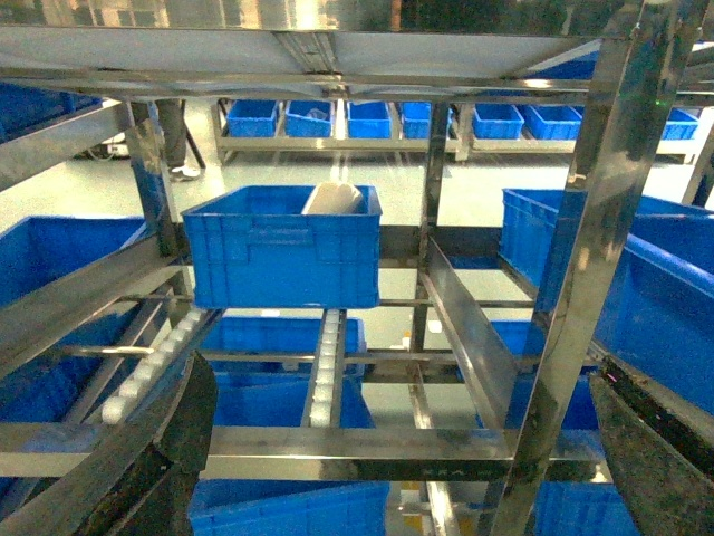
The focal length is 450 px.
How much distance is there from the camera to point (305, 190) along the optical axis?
3.528 ft

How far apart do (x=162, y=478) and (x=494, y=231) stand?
1.11 meters

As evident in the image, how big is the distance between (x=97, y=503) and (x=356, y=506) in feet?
2.36

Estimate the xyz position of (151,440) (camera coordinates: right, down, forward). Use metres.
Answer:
(-0.037, 0.028, 0.078)

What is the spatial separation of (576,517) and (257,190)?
906 millimetres

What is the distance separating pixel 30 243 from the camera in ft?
3.70

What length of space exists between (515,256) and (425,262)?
0.21m

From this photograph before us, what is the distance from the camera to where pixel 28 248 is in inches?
43.93

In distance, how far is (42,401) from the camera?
79.6cm

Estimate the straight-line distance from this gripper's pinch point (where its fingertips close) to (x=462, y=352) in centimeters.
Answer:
61.6

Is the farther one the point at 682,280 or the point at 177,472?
the point at 682,280

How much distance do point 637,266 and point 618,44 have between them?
1.173ft

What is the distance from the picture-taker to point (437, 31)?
26.5 cm

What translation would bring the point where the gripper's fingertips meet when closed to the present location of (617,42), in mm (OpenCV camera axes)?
(143, -167, 173)

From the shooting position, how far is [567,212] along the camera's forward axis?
339mm

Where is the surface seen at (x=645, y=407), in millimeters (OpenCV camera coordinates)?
(51, 23, 82)

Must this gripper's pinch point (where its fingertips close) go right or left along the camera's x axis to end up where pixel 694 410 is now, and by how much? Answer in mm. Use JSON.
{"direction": "right", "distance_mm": 50}

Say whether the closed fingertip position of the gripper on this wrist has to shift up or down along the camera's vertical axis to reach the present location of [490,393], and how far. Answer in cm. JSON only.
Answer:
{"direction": "down", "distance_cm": 11.7}

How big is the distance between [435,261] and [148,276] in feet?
2.08

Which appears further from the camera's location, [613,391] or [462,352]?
[462,352]

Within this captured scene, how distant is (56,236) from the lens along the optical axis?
1169 millimetres

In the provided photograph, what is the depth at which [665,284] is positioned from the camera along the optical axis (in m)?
0.51

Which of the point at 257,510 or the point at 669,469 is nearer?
the point at 669,469

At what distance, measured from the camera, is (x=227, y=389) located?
0.94m

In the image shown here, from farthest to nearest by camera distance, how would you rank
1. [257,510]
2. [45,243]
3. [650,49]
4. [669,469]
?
[45,243], [257,510], [650,49], [669,469]

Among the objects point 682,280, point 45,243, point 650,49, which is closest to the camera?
point 650,49

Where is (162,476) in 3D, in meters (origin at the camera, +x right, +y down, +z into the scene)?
(-0.037, 0.035, 0.082)
